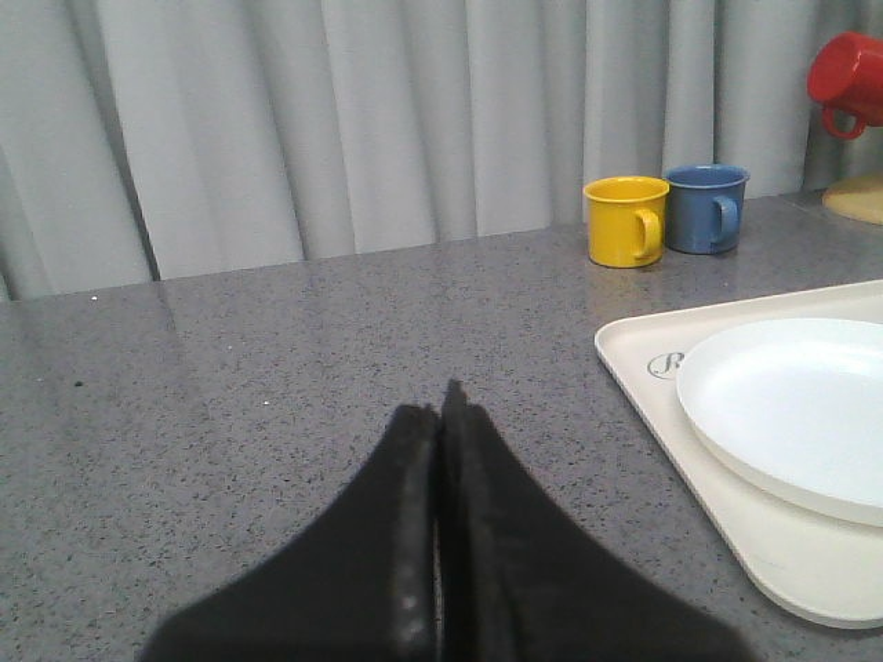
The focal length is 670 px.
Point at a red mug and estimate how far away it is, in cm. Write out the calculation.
Pixel: (845, 82)
Edges: (845, 32), (845, 138)
Size in pixels = 138 - 32 = 106 px
Real size ≈ 10.5 cm
Distance = focal length × real size / size in pixels = 670 × 10.5 / 106 = 66.4 cm
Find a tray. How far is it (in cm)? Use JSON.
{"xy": [817, 564], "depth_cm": 30.4}
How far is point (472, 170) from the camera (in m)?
0.73
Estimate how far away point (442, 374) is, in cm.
48.9
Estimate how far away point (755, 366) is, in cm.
44.9
